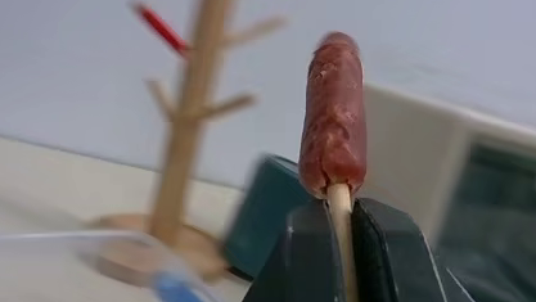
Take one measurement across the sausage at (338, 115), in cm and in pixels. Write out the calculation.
Actual size: about 1.4 cm
Opposite edges: (305, 115), (364, 115)
Size in the image = 364 - 305 = 59 px
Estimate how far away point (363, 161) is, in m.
0.106
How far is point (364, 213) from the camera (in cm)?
8.5
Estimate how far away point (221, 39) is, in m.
0.417
